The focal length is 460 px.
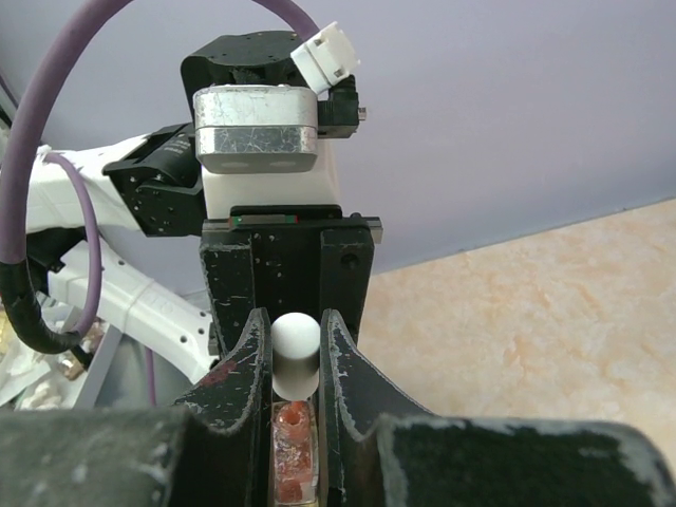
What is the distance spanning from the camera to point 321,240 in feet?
0.616

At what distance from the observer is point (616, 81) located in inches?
26.02

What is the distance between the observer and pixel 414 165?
0.705 meters

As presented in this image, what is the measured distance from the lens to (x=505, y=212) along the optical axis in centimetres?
77.0

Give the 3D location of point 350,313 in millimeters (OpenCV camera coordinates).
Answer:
(5, 26, 201)

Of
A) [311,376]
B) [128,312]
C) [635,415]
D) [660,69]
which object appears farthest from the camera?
[660,69]

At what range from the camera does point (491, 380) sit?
0.540 m

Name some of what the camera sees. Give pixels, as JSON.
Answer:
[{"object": "white cap", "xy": [295, 356]}]

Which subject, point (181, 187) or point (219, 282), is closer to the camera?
point (219, 282)

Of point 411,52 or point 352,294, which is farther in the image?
point 411,52

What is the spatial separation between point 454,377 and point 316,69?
47.1 centimetres

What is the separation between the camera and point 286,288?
0.209 m

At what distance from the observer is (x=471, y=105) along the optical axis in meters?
0.660

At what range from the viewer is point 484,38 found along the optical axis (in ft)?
1.999

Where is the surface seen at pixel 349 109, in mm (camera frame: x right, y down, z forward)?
(4, -52, 164)

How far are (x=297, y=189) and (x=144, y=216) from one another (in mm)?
161

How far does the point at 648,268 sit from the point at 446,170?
0.985ft

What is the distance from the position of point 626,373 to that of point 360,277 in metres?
0.456
